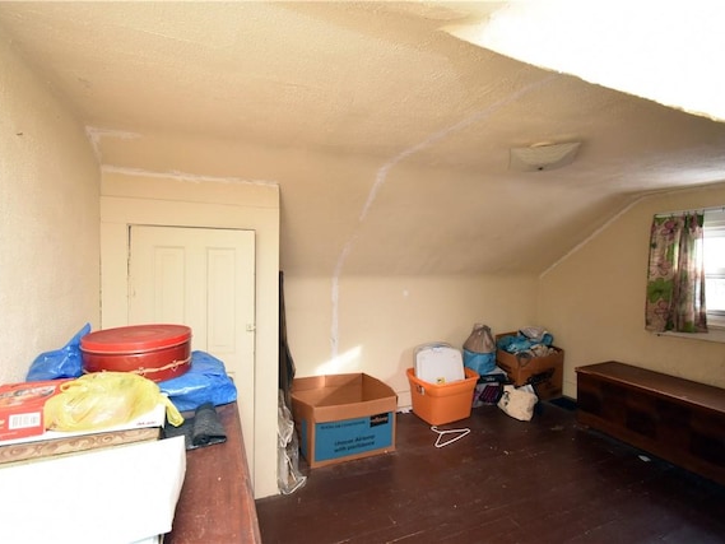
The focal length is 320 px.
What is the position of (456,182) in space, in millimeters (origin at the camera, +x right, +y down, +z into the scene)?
(608, -580, 2092)

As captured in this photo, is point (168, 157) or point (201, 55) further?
point (168, 157)

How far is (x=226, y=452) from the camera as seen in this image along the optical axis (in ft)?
2.56

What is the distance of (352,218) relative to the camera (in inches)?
87.1

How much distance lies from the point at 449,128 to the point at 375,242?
1.20 meters

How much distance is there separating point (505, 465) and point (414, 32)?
255 centimetres

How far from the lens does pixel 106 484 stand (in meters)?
0.53

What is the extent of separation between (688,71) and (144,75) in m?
1.33

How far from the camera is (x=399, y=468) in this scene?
219 centimetres

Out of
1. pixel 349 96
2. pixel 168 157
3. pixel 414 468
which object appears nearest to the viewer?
pixel 349 96

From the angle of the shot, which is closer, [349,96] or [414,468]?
[349,96]

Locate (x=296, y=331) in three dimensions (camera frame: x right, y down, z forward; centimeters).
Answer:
(-56, 50, 268)

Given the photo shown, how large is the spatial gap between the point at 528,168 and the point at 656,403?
192 cm

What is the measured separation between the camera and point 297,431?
2.39m

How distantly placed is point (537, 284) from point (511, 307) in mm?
457

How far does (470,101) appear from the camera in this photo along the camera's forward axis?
1185 millimetres

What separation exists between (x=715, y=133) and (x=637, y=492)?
205 cm

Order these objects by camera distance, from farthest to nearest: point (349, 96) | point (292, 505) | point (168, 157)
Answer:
1. point (292, 505)
2. point (168, 157)
3. point (349, 96)

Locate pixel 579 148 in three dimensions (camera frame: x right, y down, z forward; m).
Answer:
(1.11, -0.64, 1.67)

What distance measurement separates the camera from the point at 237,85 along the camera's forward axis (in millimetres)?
1052

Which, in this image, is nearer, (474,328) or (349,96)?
(349,96)

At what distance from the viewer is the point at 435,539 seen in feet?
5.30

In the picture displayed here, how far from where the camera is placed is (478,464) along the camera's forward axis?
2.24 meters
